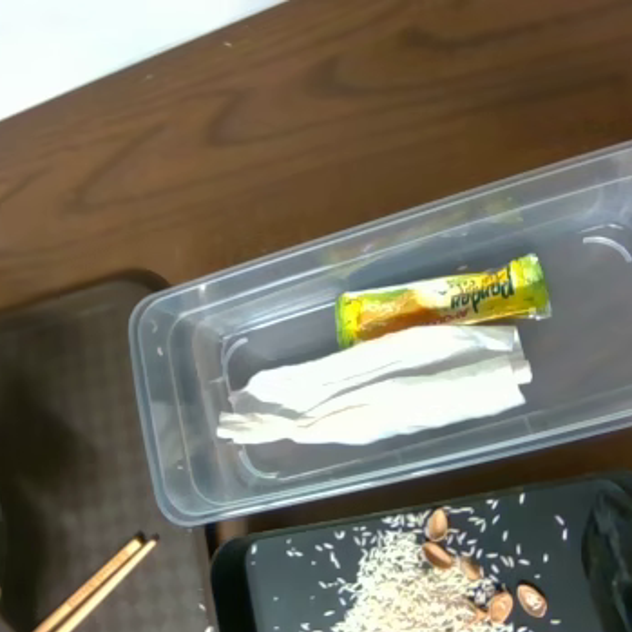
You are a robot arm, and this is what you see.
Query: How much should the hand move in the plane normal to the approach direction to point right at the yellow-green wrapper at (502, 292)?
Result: 5.2 inches to the right; 2.5 inches down
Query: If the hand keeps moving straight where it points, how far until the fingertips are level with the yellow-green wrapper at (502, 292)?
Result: 10.6 inches
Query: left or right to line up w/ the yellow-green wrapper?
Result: right
